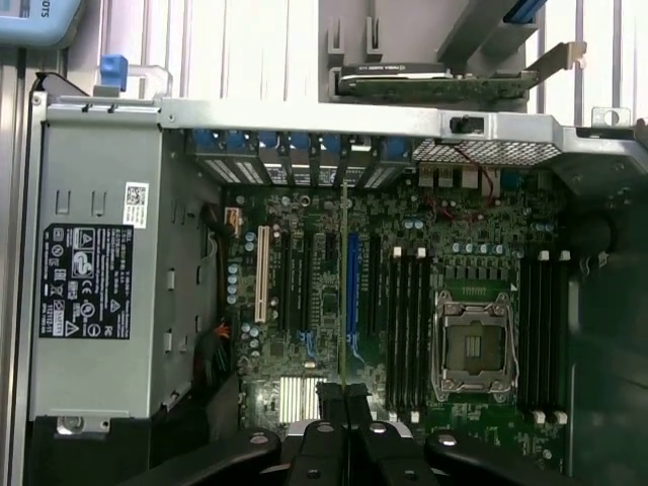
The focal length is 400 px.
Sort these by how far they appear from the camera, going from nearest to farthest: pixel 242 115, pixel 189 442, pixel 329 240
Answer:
pixel 242 115 → pixel 189 442 → pixel 329 240

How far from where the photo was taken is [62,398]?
0.722 feet

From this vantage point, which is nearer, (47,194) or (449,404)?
(47,194)

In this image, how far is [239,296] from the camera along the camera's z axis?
370 millimetres

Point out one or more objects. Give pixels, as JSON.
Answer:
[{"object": "ram", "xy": [344, 284]}]

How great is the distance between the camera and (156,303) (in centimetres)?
22.9

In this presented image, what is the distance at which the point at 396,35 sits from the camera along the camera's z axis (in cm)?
38.7

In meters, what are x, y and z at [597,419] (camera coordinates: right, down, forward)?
(0.235, 0.147, 0.337)

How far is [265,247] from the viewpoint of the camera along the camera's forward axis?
35.9 centimetres

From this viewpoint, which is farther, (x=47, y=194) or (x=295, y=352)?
(x=295, y=352)

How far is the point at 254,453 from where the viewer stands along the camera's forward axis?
0.091m

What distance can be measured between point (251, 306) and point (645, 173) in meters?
0.314

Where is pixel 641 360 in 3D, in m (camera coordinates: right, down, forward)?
(0.238, 0.085, 0.295)

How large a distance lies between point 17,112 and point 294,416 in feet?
1.281

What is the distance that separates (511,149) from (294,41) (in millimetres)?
234

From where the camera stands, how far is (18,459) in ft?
0.755

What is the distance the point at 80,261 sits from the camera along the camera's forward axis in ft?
0.731

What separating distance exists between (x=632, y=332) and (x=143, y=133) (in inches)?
14.75
